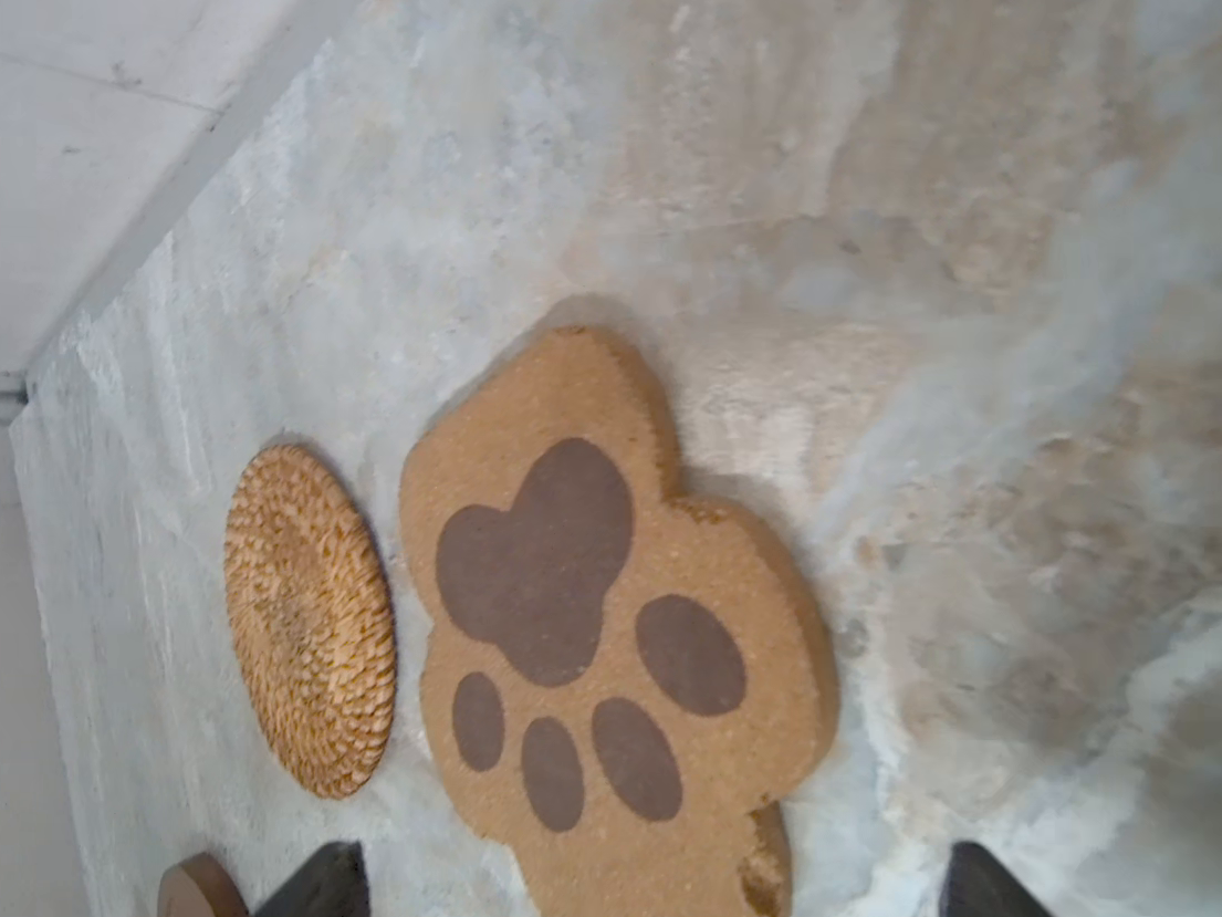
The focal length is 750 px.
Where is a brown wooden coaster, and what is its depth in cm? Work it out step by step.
Position in the image: (625, 671)
Opposite edges: (432, 430), (788, 900)
Apparent span = √((788 − 432)² + (900 − 430)²) = 590 px
True span ≈ 12.0 cm
Distance from the camera = focal length × true span ÷ apparent span = 750 × 12.0 ÷ 590 = 15.3 cm
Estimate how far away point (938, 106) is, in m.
0.106
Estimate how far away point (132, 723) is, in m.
0.395
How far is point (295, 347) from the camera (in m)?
0.238
